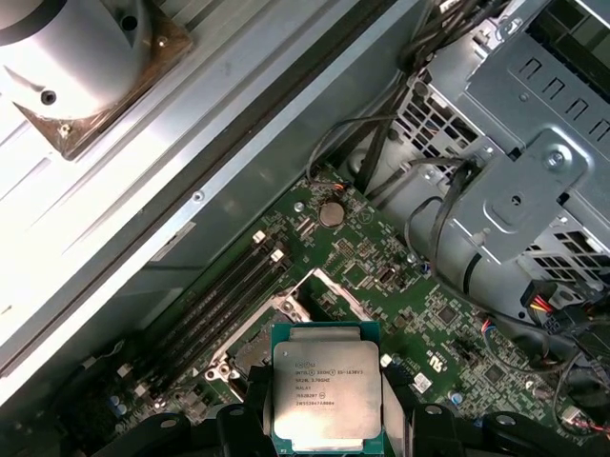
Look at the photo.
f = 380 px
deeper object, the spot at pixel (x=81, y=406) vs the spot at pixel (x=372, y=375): The spot at pixel (x=81, y=406)
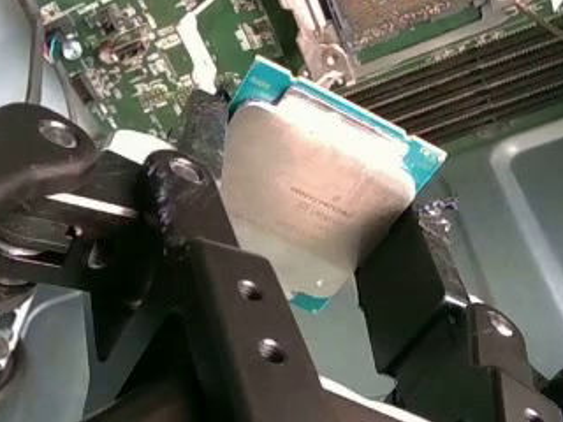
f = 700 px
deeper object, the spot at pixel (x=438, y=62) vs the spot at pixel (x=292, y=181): The spot at pixel (x=438, y=62)
